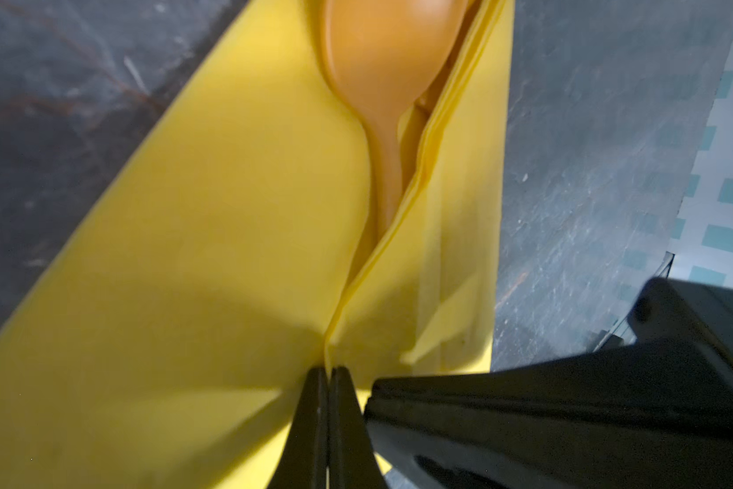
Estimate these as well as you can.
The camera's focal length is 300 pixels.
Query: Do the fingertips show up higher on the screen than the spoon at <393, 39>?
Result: No
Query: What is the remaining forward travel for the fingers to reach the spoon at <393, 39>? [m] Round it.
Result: About 0.02 m
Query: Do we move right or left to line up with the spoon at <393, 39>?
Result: Right
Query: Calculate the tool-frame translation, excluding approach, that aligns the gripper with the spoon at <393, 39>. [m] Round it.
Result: 0.02 m right, then 0.09 m up
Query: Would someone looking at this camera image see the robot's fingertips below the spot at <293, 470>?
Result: No
